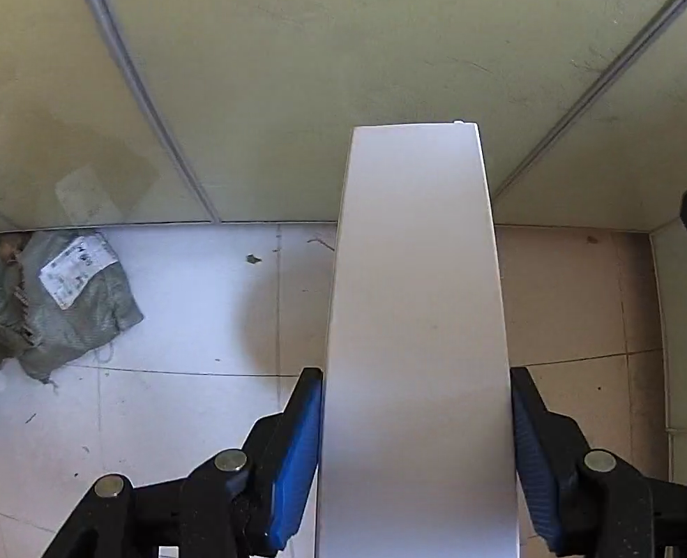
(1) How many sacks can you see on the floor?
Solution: One
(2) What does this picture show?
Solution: My gripper is holding a long white box above a dirty tiled floor, with a greyish-green woven sack lying off to the left.
(3) Checking: how far is the tall white carton at pixel [416, 311] from my camera right now? Use a full sentence.
Solution: In camera coordinates, the tall white carton at pixel [416, 311] has a depth of 12.0 centimetres.
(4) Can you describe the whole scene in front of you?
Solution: A plain white box sits between the two black fingers of my gripper, which have blue pads. Beyond it is a pale tiled floor with bits of debris, and a crumpled greyish-green sack with a white label lies at the left. A yellowish-green panelled wall with grey seams runs along the back.
